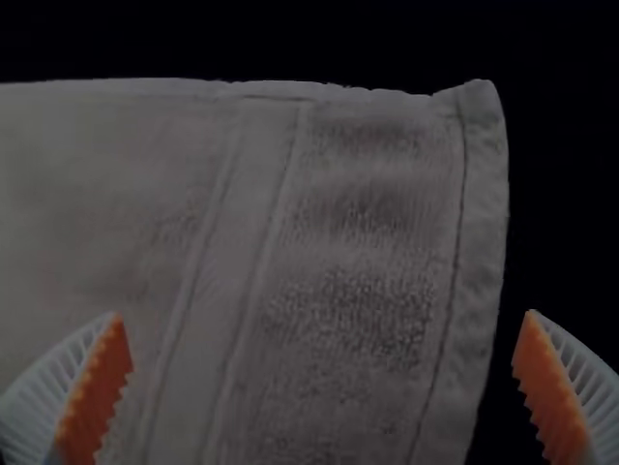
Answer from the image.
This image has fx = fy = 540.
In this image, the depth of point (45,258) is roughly 17 centimetres.
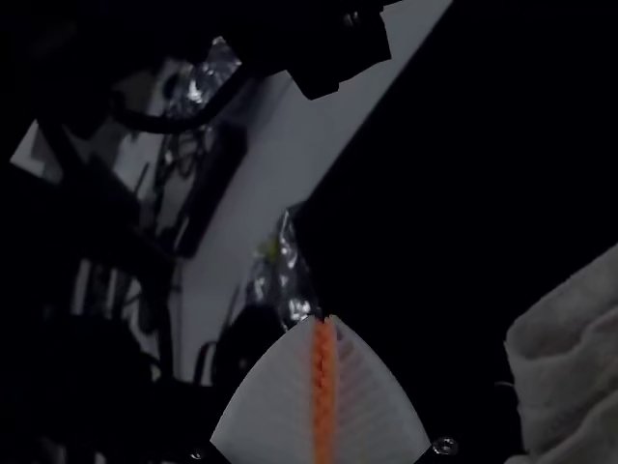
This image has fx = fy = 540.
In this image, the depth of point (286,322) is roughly 36 centimetres.
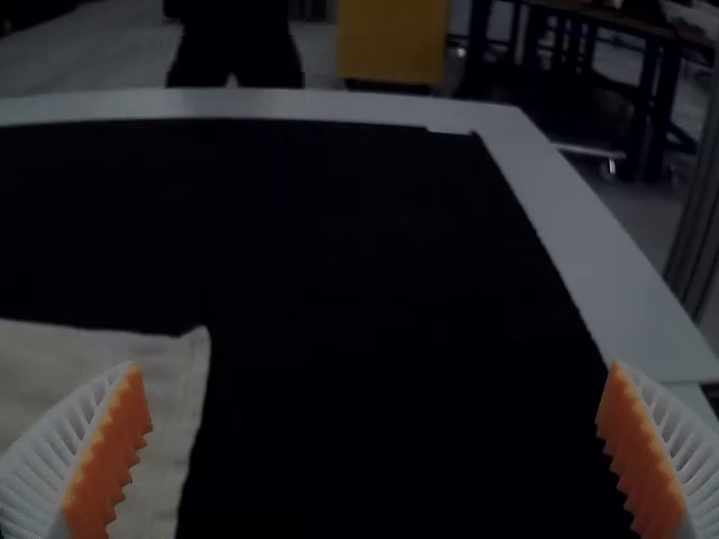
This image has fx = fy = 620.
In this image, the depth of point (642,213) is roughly 231 centimetres.
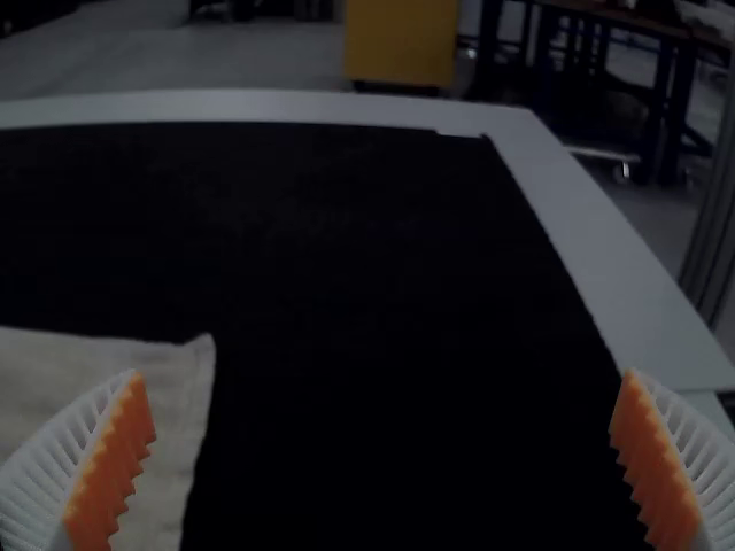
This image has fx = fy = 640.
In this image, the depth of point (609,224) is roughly 68 centimetres.
